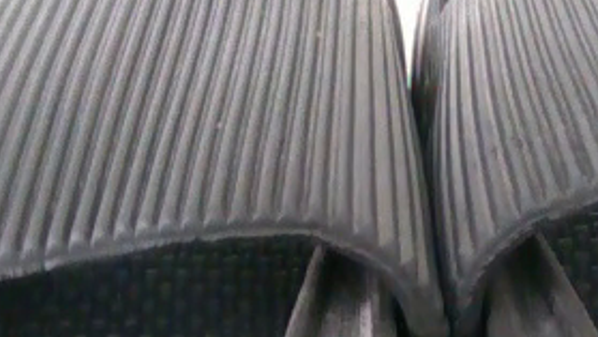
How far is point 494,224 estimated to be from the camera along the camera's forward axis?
0.230ft

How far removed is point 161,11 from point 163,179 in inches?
1.13

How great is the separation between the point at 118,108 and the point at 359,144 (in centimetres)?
2.7

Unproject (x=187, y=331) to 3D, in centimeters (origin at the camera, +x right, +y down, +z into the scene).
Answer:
(-1.5, 2.3, 9.8)

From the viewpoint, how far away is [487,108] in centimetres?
8.3

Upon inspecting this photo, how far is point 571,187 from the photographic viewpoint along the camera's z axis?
67mm

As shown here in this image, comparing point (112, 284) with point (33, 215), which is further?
point (112, 284)

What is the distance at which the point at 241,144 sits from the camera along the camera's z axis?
0.073 meters

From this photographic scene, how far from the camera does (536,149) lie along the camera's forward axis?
0.242 ft

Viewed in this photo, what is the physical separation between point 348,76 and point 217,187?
0.96 inches

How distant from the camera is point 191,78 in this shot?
0.082 m

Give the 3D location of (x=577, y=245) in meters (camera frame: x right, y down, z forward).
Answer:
(0.042, 0.011, 0.100)

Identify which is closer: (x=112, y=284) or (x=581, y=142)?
(x=581, y=142)

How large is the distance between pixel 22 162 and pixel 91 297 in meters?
0.032

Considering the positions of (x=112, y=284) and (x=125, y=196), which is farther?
(x=112, y=284)

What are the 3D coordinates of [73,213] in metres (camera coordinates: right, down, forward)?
(-0.021, 0.004, 0.070)

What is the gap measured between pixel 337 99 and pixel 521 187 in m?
0.023

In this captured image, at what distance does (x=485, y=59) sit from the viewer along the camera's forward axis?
90 millimetres

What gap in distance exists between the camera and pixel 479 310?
2.75 inches

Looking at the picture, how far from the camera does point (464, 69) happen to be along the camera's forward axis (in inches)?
3.59
